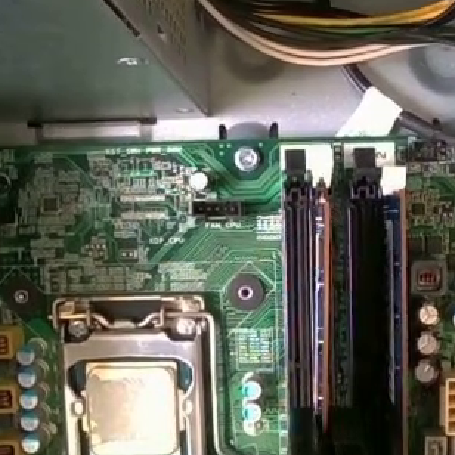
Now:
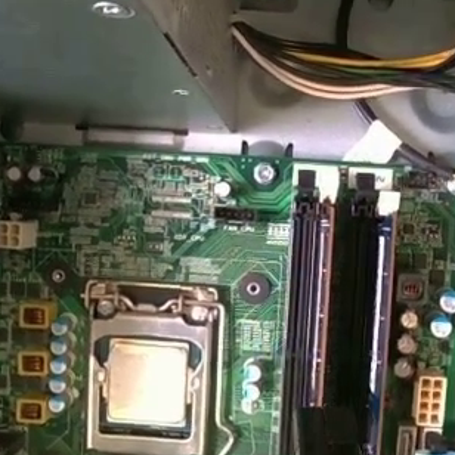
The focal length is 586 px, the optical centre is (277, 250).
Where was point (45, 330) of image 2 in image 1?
[10, 360]
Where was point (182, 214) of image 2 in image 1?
[156, 214]
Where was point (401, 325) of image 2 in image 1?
[419, 321]
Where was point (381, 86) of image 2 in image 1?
[374, 46]
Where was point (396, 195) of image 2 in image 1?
[401, 171]
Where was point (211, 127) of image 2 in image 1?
[181, 111]
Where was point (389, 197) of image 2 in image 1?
[393, 173]
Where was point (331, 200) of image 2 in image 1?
[326, 182]
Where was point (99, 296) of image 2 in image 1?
[69, 316]
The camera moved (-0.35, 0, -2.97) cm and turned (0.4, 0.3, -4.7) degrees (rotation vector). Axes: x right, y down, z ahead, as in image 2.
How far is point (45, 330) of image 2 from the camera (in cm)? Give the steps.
Match in image 1: (10, 360)
Lens distortion: small
Without the rotation = (10, 360) rotated by (-0.4, -0.3, 4.7) degrees = (-2, 342)
Parallax in x = -2 − 45 = -47 px
Pixels from centre = -2 − 277 = -279 px
Depth = (focal length × move right − pixels from centre × move ahead) / parallax = (586 × (-0.35) − (-279) × (-2.97)) / (-47) = (-205.1 − 828.63) / (-47) = -1033.73 / (-47) = 22.0 cm
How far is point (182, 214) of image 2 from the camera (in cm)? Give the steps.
Match in image 1: (156, 214)
Lens distortion: small
Without the rotation = (156, 214) rotated by (-0.4, -0.3, 4.7) degrees = (156, 208)
Parallax in x = 156 − 182 = -26 px
Pixels from centre = 156 − 277 = -121 px
Depth = (focal length × move right − pixels from centre × move ahead) / parallax = (586 × (-0.35) − (-121) × (-2.97)) / (-26) = (-205.1 − 359.37) / (-26) = -564.47 / (-26) = 21.7 cm
